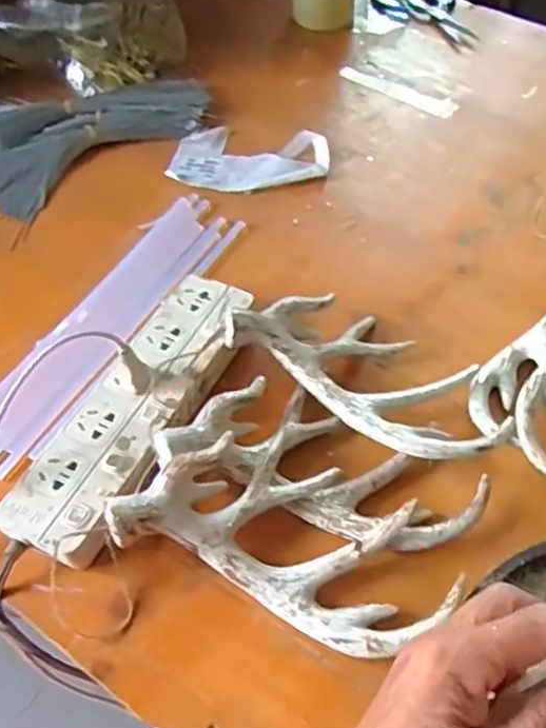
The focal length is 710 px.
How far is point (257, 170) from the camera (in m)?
0.744
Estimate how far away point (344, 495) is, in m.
0.477
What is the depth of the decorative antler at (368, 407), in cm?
55.0
